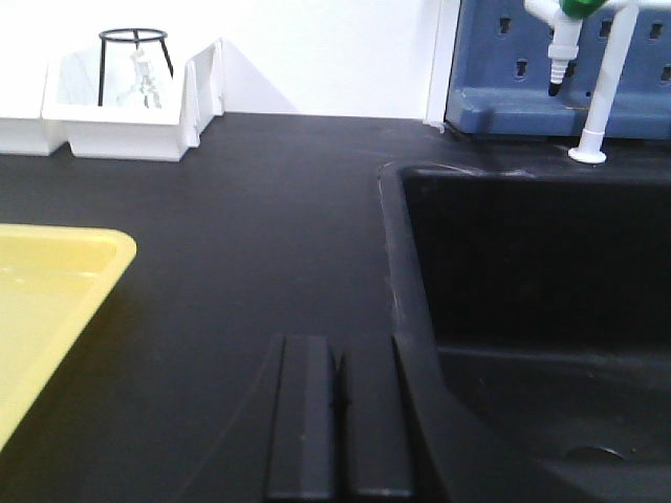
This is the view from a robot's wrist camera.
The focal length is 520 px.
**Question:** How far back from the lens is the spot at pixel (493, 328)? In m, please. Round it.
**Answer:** Around 0.71m.

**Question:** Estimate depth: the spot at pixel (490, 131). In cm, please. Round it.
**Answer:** Roughly 69cm from the viewpoint.

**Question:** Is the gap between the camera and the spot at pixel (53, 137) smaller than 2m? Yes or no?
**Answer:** yes

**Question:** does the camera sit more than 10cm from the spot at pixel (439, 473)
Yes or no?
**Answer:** no

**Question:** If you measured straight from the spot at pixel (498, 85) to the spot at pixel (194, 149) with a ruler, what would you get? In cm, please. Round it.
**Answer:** Roughly 43cm.

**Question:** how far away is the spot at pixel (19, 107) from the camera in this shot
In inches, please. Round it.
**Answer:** The spot at pixel (19, 107) sits about 23in away.

